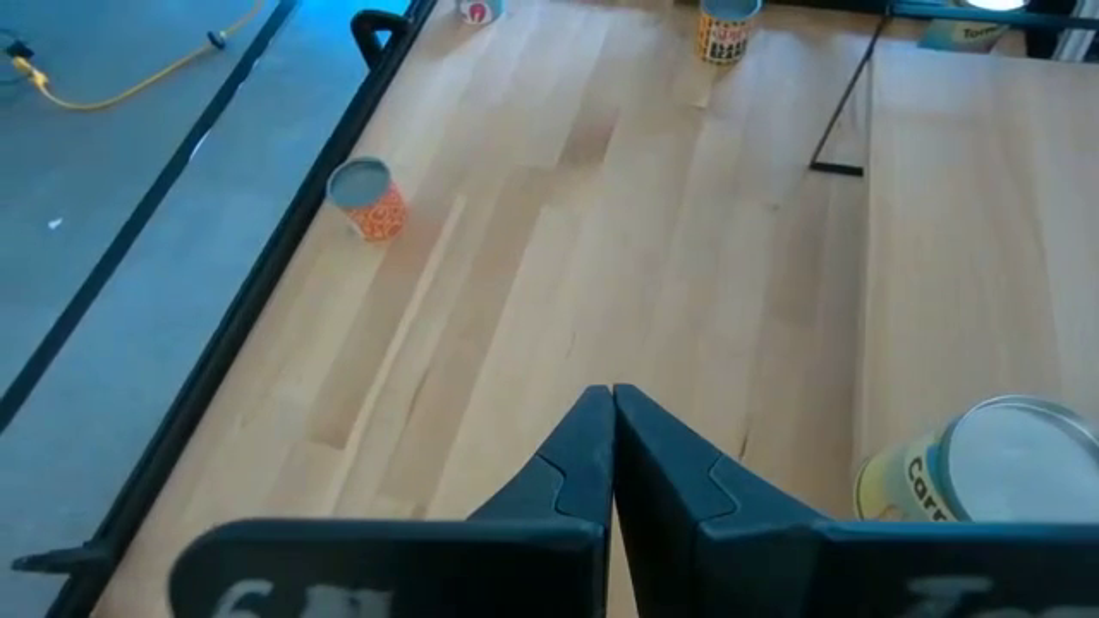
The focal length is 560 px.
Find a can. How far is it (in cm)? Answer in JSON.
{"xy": [364, 194], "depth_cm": 54.5}
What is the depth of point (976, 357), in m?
0.326
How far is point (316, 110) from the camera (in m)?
1.957
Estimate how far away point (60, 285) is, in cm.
172.8
